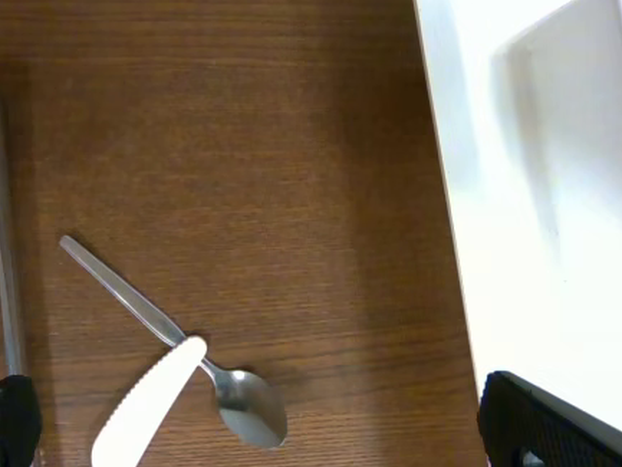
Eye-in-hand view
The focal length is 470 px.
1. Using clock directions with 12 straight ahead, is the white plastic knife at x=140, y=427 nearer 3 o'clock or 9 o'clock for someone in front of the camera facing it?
3 o'clock
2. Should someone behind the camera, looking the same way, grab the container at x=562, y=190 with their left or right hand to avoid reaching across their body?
right
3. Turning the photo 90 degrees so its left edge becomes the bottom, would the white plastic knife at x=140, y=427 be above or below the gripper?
below
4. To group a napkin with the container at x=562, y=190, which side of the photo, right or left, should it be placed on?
right
